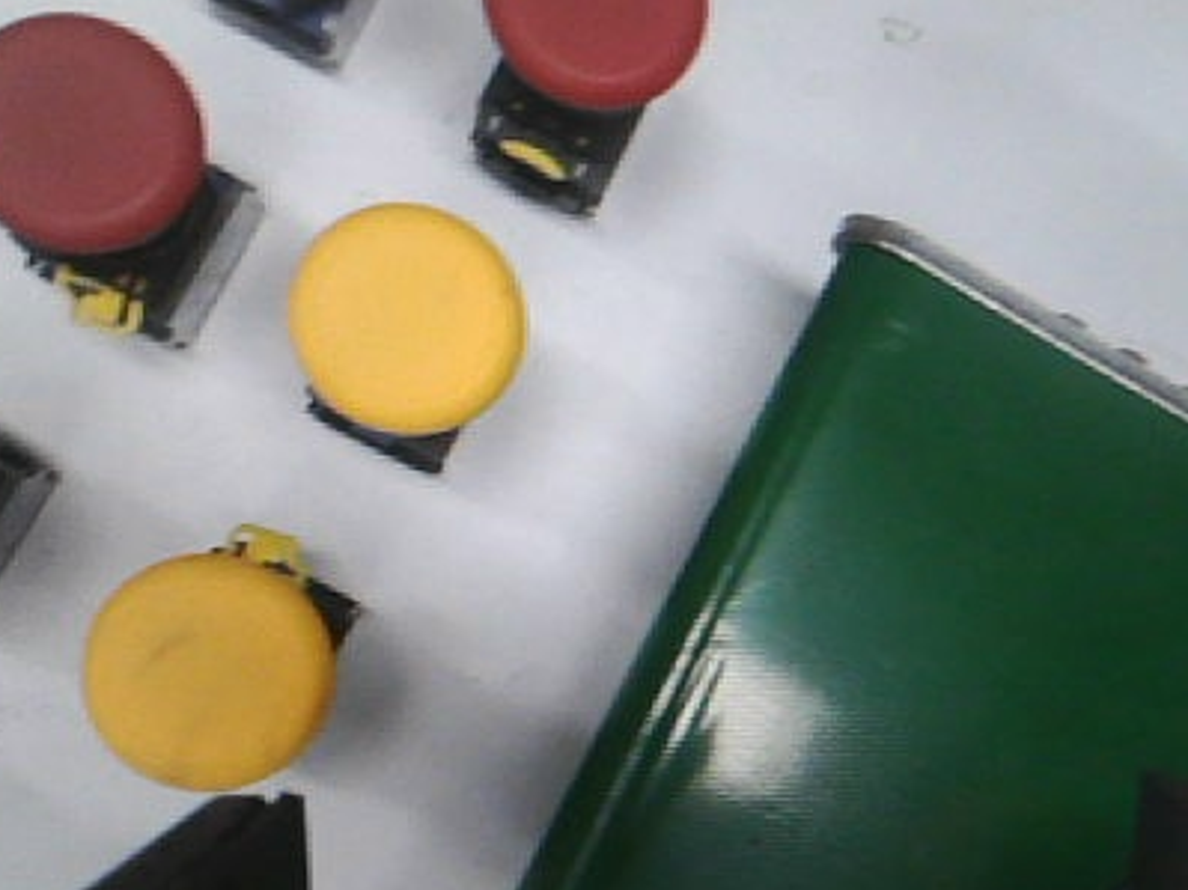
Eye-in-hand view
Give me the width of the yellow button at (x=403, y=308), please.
Roughly 1.5 in.

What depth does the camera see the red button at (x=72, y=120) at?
Roughly 9.0 in.

